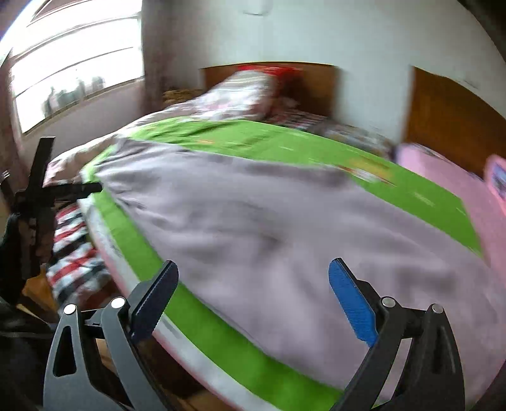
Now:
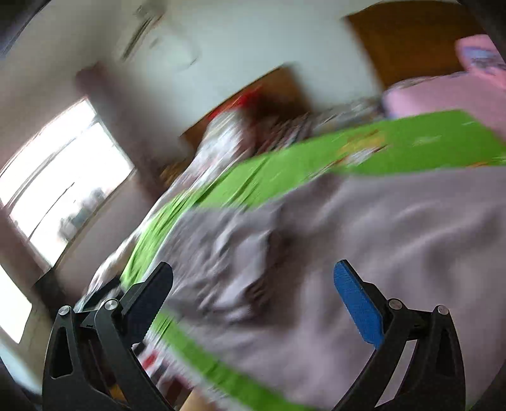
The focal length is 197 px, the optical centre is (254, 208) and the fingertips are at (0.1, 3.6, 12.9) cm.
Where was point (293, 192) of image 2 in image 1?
[303, 170]
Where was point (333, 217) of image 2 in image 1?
[333, 206]
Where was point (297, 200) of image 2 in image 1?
[306, 177]
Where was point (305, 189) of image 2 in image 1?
[315, 173]
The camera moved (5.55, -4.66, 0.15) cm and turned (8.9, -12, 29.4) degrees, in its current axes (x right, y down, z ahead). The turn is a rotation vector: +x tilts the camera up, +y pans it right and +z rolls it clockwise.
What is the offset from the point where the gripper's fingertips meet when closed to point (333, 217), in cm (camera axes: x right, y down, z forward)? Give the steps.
In image 1: (333, 206)
Lens distortion: small
Without the rotation = (333, 206) rotated by (-8.9, 12, -29.4) degrees = (379, 183)
Disparity in x = 379 - 333 = 46 px
Pixels from centre = 379 - 254 = 125 px
Depth = (focal length · move right - pixels from centre · move ahead) / disparity = (197 · 5.55 - 125 · 0.15) / 46 = (1093.35 - 18.75) / 46 = 1074.6 / 46 = 23.4 cm
Right of the camera ≈ 10.0 cm
Down from the camera ≈ 1.0 cm
From the fingertips = (right, down, depth) - fingertips = (10.0, 1.0, 23.4) - (0.1, 3.6, 12.9) = (9.9, -2.6, 10.5) cm
Between the fingers? no
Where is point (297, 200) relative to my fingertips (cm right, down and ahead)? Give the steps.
In image 1: (306, 177)
Lens distortion: small
Without the rotation = (306, 177) rotated by (-8.9, 12, -29.4) degrees = (334, 172)
Disparity in x = 334 - 297 = 37 px
Pixels from centre = 334 - 254 = 80 px
Depth = (focal length · move right - pixels from centre · move ahead) / disparity = (197 · 5.55 - 80 · 0.15) / 37 = (1093.35 - 12) / 37 = 1081.35 / 37 = 29.2 cm
Right of the camera ≈ 6.6 cm
Down from the camera ≈ -1.2 cm
From the fingertips = (right, down, depth) - fingertips = (6.6, -1.2, 29.2) - (0.1, 3.6, 12.9) = (6.5, -4.8, 16.3) cm
Between the fingers? no
